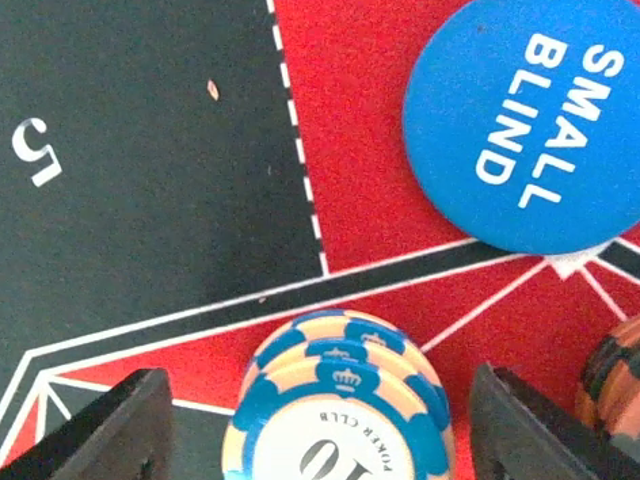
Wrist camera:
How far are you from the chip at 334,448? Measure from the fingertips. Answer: About 0.9 cm from the chip at 334,448.
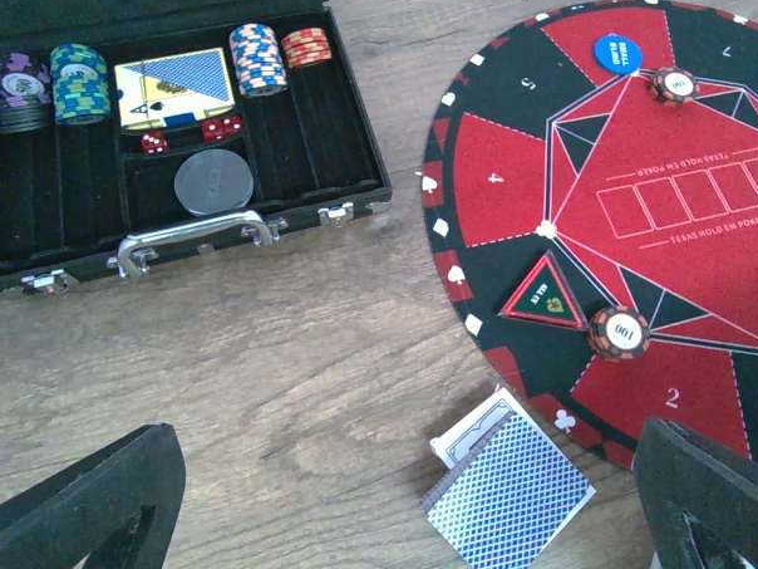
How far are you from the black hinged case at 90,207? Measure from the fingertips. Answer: About 38.7 cm from the black hinged case at 90,207.
